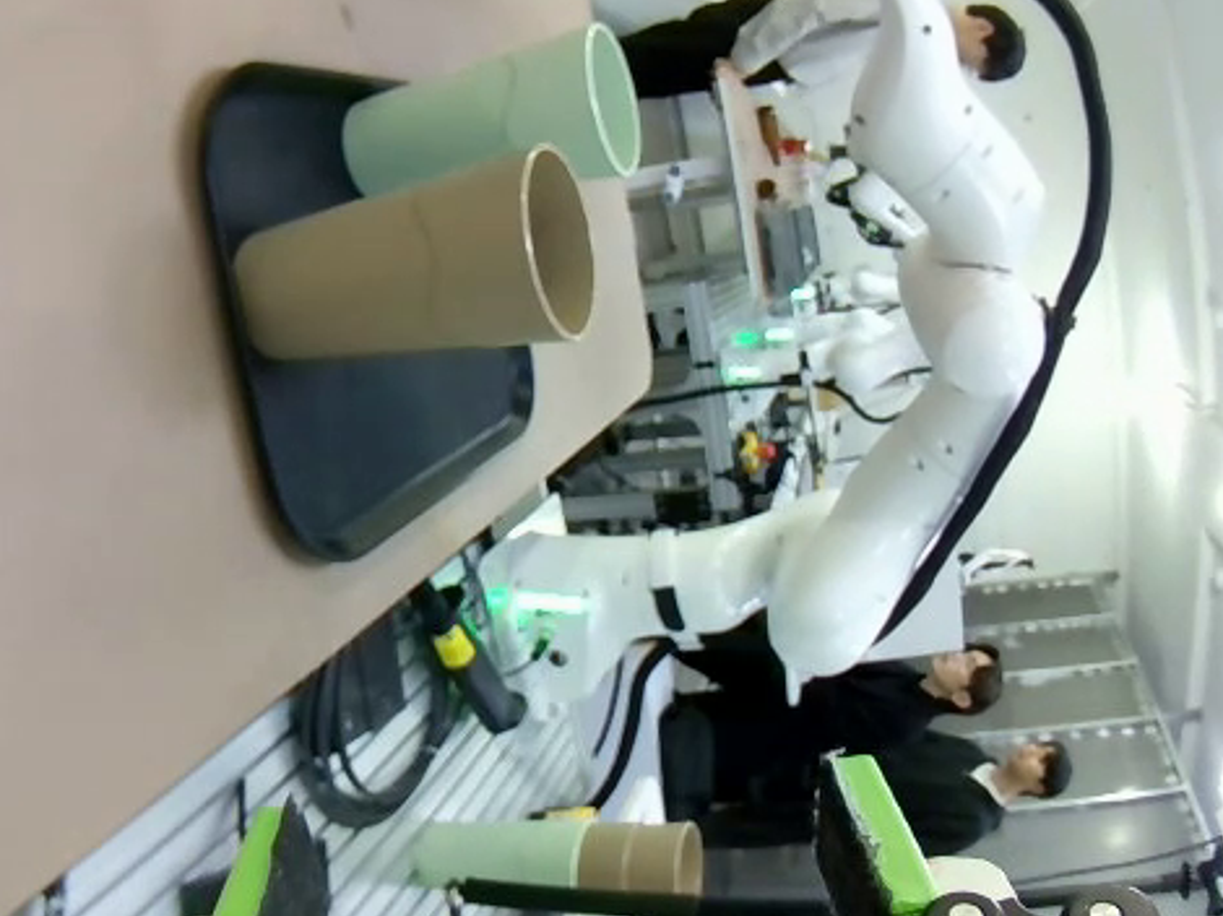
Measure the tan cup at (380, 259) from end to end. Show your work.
Physical size ≈ 16.7 cm
Edge pixels: (235, 274), (590, 239)
Apparent size = √((590 − 235)² + (274 − 239)²) = 357 px
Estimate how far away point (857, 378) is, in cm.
226.5
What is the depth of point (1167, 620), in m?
3.679
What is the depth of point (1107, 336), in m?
4.294
